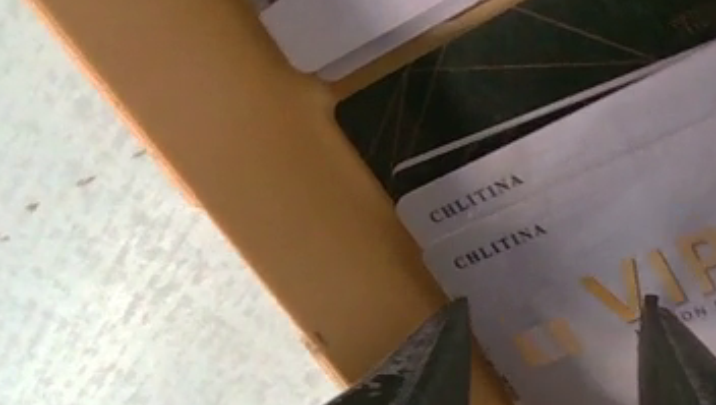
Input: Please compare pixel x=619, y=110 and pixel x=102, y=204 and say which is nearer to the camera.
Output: pixel x=619, y=110
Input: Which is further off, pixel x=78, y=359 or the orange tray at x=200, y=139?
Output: pixel x=78, y=359
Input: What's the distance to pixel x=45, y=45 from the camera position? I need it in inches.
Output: approx. 7.0 in
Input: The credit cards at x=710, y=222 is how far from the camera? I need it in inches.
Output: approx. 5.2 in
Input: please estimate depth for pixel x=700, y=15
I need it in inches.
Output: approx. 4.8 in
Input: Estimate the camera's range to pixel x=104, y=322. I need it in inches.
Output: approx. 8.2 in
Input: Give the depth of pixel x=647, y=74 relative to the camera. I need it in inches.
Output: approx. 5.1 in
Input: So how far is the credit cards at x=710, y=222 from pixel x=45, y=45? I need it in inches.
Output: approx. 4.9 in
